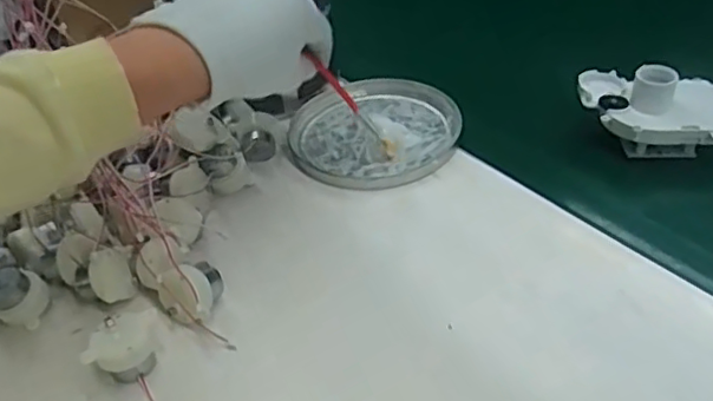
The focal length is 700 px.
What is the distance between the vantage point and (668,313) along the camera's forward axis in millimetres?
381

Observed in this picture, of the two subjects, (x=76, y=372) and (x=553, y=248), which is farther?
(x=553, y=248)

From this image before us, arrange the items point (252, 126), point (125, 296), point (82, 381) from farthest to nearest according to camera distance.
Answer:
point (252, 126) → point (125, 296) → point (82, 381)

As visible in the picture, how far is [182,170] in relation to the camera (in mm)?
471

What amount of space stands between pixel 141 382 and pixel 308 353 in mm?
91

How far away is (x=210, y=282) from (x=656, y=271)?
26.1cm

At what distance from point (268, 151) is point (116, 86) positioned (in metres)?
0.181

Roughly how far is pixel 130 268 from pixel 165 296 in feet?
0.134

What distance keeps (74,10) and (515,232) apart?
1.028 feet

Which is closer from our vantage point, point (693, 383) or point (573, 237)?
point (693, 383)

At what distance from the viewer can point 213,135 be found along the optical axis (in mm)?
488

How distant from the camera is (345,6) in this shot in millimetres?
1083

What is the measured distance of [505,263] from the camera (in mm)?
421

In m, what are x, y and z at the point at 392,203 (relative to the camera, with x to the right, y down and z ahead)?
(0.024, 0.002, 0.473)

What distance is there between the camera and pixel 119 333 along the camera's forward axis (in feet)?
1.209

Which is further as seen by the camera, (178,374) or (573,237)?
(573,237)

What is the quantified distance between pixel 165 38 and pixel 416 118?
0.792 ft

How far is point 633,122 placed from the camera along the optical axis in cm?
47.3

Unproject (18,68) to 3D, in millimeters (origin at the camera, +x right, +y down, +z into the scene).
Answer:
(-161, -63, 329)

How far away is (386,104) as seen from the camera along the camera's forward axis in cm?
56.8

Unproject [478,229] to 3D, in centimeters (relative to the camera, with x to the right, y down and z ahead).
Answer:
(7.8, 1.8, 44.6)

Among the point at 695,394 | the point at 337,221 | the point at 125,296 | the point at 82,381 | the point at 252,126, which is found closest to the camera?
the point at 695,394

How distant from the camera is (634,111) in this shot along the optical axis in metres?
0.483
